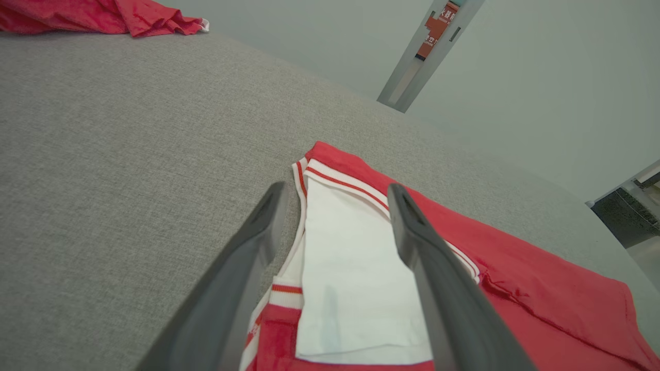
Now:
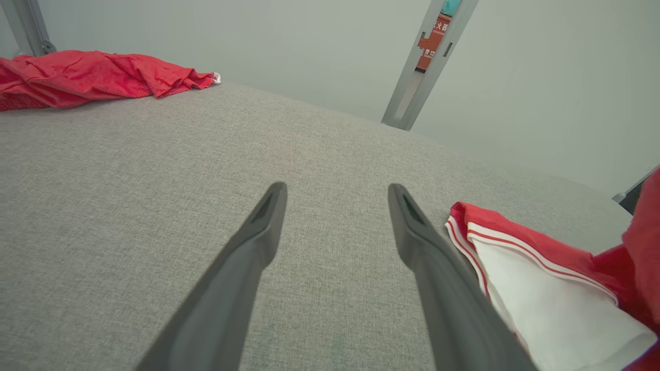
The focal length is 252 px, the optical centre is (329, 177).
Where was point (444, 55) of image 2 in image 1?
[450, 40]
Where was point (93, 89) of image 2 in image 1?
[56, 16]
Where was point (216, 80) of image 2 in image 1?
[204, 28]
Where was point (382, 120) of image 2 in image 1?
[379, 98]
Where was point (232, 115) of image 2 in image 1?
[220, 68]
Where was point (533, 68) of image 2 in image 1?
[535, 67]
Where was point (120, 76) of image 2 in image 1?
[91, 5]
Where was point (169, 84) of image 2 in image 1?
[149, 23]
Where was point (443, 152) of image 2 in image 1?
[440, 140]
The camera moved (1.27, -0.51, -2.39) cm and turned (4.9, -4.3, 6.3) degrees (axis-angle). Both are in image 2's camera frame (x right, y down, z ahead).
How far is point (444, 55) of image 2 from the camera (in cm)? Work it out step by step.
In image 1: (450, 40)
Lens distortion: small
Corrected for the turn = (450, 40) rotated by (-4.9, 4.3, -6.3) degrees = (453, 49)
Disparity in x = 453 - 444 = 9 px, too small to triangulate
Depth by eye ~ 63.9 cm
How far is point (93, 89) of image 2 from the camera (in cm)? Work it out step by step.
In image 1: (56, 16)
Lens distortion: too large to triangulate
Depth by eye ~ 27.9 cm
